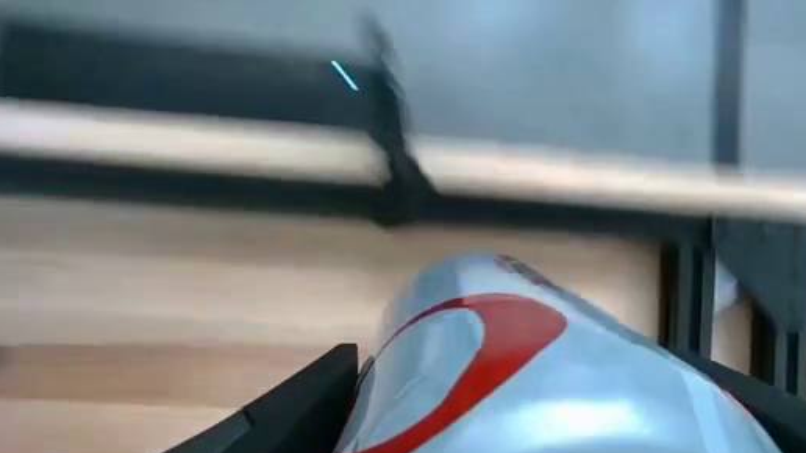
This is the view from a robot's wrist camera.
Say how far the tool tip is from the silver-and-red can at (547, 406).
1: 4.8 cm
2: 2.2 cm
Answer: 1
